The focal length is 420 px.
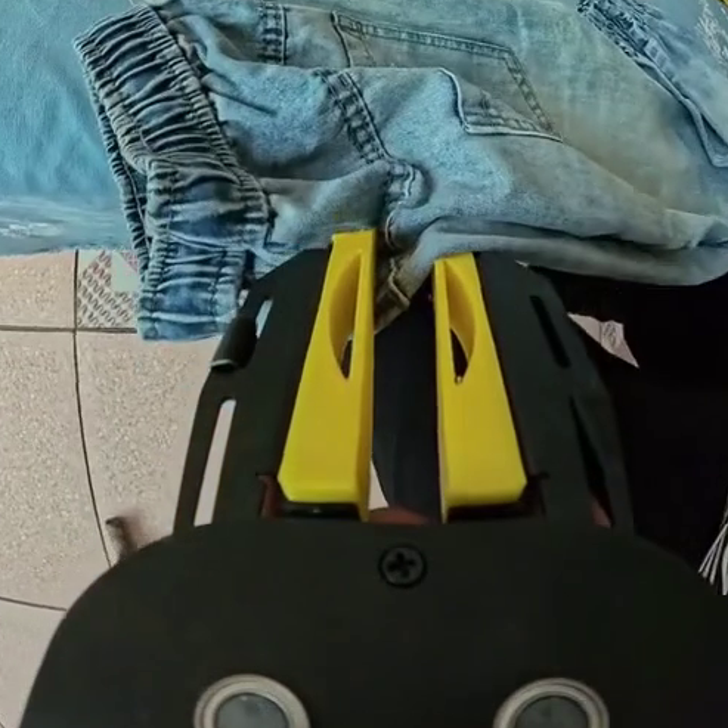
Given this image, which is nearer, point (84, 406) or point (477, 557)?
point (477, 557)

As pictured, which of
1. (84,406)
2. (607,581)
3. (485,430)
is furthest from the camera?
(84,406)

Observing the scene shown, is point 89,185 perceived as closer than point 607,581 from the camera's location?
No

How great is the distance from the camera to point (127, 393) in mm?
875

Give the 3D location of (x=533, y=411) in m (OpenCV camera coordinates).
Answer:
(0.032, 0.010, 0.076)

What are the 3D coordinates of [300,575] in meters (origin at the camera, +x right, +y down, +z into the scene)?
(-0.009, 0.030, 0.056)

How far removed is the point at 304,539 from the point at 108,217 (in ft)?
1.159

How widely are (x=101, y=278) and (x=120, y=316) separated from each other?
0.098 m

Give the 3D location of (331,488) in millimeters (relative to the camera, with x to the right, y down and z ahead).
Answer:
(-6, 21, 70)

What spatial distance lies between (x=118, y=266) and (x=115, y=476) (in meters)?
0.485

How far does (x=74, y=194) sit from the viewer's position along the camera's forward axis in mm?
271

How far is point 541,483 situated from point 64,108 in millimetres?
365

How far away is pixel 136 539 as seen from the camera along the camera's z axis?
0.912 m

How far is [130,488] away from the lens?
90.4cm

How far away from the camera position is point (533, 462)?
7.0 centimetres

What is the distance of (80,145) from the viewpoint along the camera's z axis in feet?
0.797

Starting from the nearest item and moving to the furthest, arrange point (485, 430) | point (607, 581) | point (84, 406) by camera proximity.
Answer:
point (607, 581)
point (485, 430)
point (84, 406)

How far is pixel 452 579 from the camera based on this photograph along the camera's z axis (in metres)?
0.054

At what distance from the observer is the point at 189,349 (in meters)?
0.902

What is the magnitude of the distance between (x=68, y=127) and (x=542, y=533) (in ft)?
1.189

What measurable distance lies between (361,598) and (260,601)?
1.4 centimetres

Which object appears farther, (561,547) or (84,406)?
(84,406)

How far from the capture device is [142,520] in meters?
0.920
